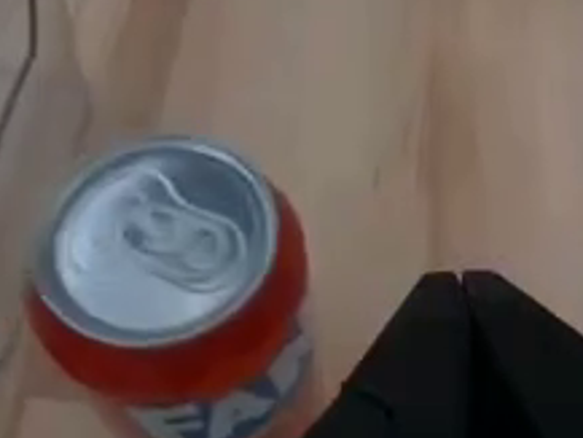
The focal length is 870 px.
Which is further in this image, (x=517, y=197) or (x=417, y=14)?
(x=417, y=14)

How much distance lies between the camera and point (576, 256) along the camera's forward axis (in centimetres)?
32.1

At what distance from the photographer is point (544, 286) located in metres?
0.316

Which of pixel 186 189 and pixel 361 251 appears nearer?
pixel 186 189

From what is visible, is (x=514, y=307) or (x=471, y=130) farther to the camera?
(x=471, y=130)

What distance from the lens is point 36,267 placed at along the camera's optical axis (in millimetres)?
194

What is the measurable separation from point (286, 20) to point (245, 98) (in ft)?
0.153

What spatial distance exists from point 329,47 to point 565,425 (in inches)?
12.82

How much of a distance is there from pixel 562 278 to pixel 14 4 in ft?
0.889

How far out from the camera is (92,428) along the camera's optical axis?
303mm

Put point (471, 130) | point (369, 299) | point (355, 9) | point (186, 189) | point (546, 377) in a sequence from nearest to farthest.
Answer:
point (546, 377) → point (186, 189) → point (369, 299) → point (471, 130) → point (355, 9)

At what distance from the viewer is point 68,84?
0.377m

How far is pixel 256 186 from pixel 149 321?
38 millimetres

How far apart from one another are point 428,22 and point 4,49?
7.39 inches

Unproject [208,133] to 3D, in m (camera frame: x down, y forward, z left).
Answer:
(-0.036, 0.360, 0.033)

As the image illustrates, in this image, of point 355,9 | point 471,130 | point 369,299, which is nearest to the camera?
point 369,299

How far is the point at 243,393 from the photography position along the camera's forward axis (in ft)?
0.655

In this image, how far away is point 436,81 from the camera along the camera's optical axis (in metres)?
0.366

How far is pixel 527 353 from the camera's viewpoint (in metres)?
0.081

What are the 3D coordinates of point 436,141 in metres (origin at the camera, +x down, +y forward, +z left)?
(-0.032, 0.351, -0.059)

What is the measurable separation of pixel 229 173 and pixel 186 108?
0.558 ft

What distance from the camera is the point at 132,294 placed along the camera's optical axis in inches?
7.43

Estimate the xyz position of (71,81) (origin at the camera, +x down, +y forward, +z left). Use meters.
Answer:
(-0.059, 0.378, 0.093)
